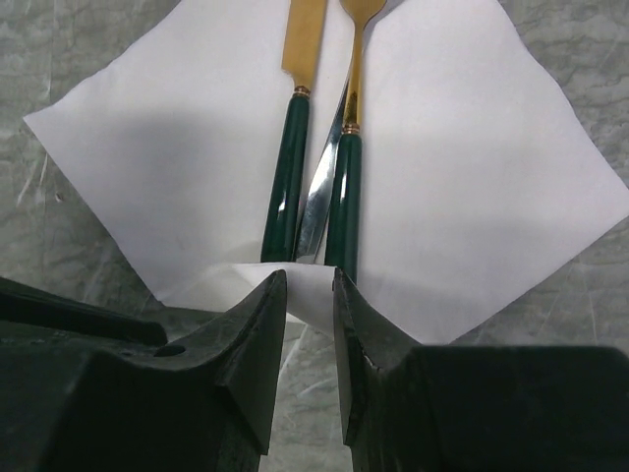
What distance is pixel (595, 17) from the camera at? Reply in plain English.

The distance from the camera to pixel (595, 17) is 6.6 inches.

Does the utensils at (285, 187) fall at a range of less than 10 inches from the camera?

yes

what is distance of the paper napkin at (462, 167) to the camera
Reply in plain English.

Relative to the camera, the paper napkin at (462, 167) sits at a depth of 6.9 inches.

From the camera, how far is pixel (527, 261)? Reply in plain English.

The depth of pixel (527, 261) is 6.9 inches.

